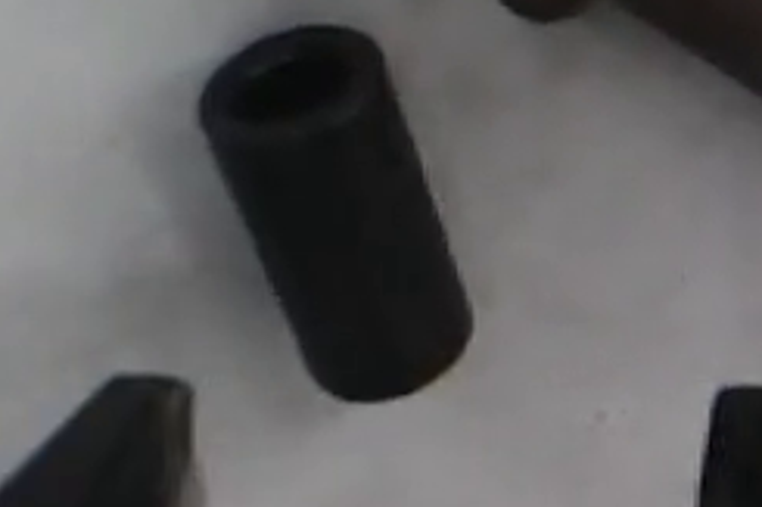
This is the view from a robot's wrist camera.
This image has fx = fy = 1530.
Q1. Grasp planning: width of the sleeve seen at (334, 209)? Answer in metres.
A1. About 0.017 metres

